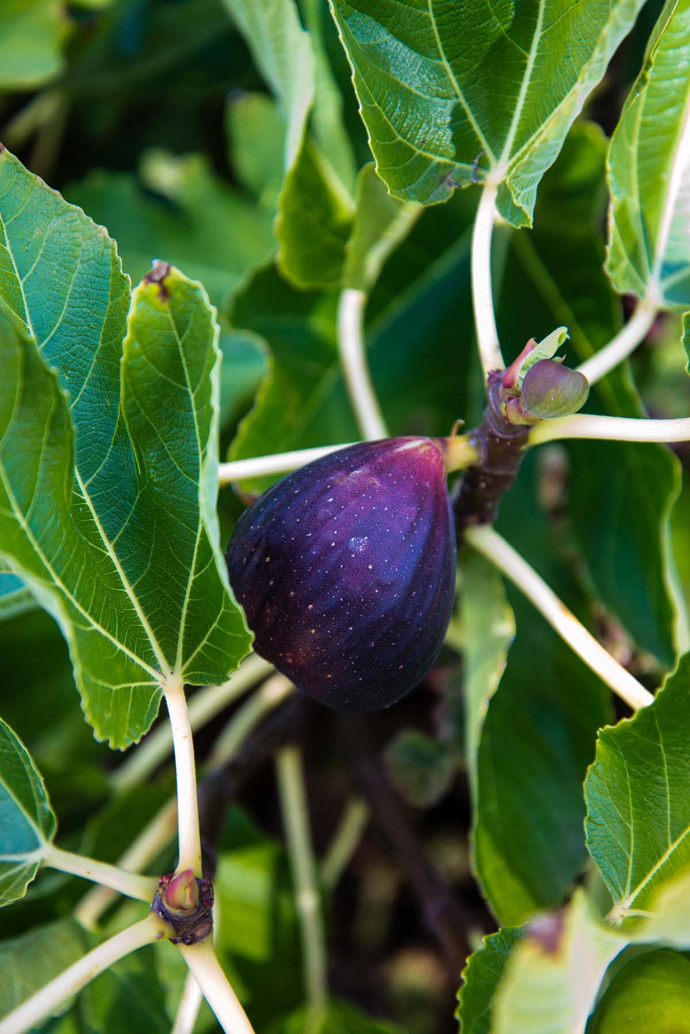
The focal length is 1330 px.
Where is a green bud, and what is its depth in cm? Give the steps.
Position in the image: (552, 390)
Endpoints: (520, 394), (589, 387)
Span in pixels = √((589 - 520)² + (394 - 387)²) = 69 px
Actual span ≈ 1.2 cm
Distance = focal length · actual span / span in pixels = 1330 · 1.2 / 69 = 23.1 cm
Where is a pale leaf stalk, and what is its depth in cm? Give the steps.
Position in the image: (302, 873)
Endpoints: (288, 747), (321, 1007)
Span in pixels = √((321 - 288)² + (1007 - 747)²) = 262 px
Actual span ≈ 7.4 cm
Distance = focal length · actual span / span in pixels = 1330 · 7.4 / 262 = 37.6 cm
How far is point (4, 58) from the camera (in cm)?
38.4
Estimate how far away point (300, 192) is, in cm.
31.3
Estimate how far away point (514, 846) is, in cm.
30.4
